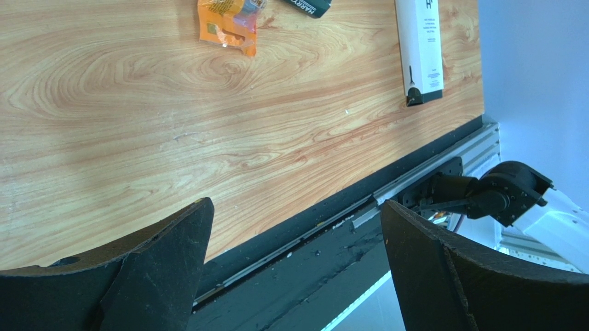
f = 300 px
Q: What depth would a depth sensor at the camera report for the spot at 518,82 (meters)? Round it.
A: 0.62 m.
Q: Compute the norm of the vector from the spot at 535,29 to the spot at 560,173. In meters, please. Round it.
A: 0.30 m.
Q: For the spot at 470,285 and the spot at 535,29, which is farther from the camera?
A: The spot at 535,29.
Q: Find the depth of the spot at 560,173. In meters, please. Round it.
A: 0.62 m.
